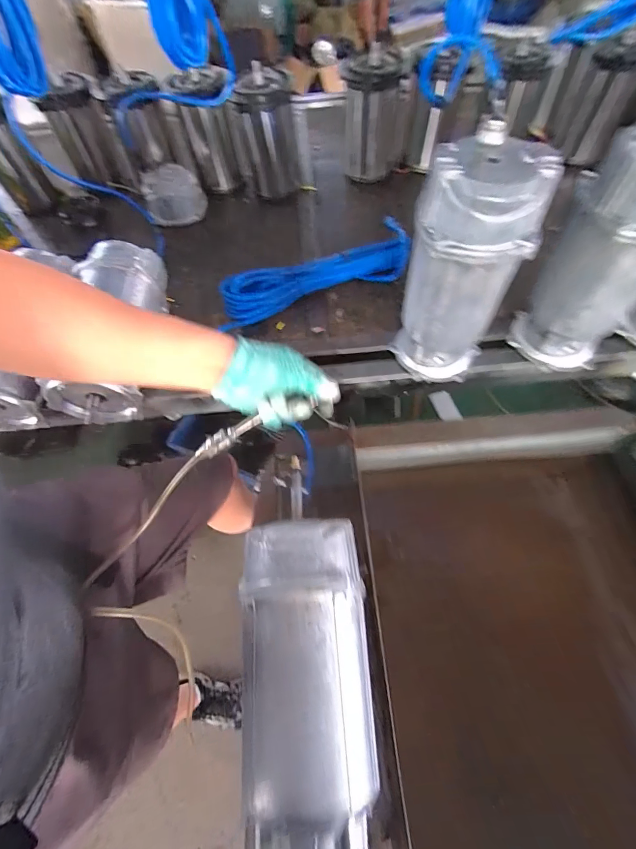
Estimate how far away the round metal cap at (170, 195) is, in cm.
85.6
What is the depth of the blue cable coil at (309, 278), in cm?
69.8
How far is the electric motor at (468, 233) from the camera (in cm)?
50.1
